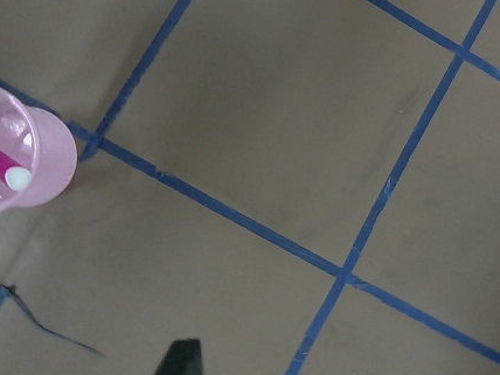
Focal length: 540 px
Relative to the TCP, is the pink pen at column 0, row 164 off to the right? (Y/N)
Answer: N
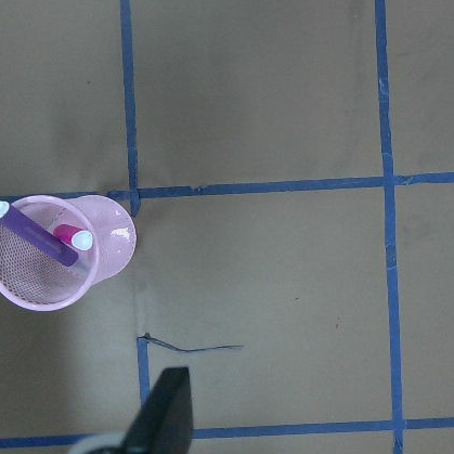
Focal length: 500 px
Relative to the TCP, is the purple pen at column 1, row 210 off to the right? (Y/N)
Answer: N
